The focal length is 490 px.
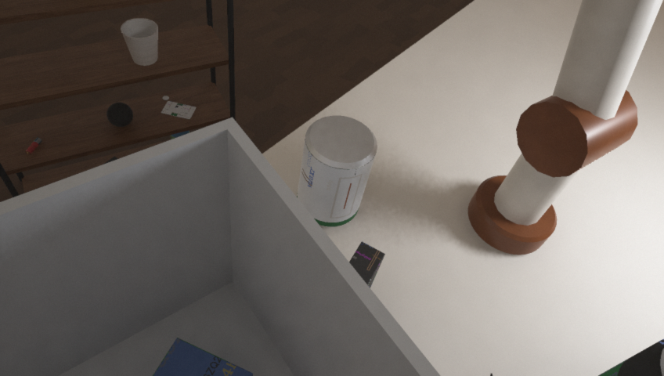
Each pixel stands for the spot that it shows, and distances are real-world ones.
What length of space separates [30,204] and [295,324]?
0.657 ft

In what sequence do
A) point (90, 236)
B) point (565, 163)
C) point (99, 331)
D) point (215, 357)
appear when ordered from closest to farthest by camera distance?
1. point (90, 236)
2. point (215, 357)
3. point (99, 331)
4. point (565, 163)

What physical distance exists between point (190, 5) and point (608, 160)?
6.228ft

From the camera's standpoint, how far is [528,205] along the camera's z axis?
52.6 centimetres

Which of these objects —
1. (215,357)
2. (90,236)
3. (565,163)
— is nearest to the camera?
(90,236)

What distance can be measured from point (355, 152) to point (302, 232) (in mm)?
205

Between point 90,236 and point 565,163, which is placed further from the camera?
point 565,163

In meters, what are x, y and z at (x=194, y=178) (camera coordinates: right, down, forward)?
(-0.096, -0.007, 0.340)

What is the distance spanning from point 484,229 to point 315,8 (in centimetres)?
191.4

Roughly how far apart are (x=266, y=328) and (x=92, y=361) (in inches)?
6.02

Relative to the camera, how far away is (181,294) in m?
0.446

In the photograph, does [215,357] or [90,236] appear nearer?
[90,236]

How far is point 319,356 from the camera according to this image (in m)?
0.360

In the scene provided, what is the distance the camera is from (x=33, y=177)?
1441 mm

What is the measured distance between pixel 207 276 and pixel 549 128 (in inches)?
13.59

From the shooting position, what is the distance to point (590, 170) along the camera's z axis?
67.6cm

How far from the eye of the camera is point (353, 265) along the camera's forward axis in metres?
0.442

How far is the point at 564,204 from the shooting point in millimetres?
628

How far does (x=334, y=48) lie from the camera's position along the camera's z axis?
6.789 feet

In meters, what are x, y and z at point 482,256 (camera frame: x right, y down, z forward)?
(0.173, 0.079, 0.560)

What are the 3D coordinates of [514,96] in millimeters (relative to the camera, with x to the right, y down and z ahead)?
(284, -142, 756)

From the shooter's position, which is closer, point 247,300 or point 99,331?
point 99,331

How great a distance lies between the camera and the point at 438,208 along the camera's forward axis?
23.40 inches
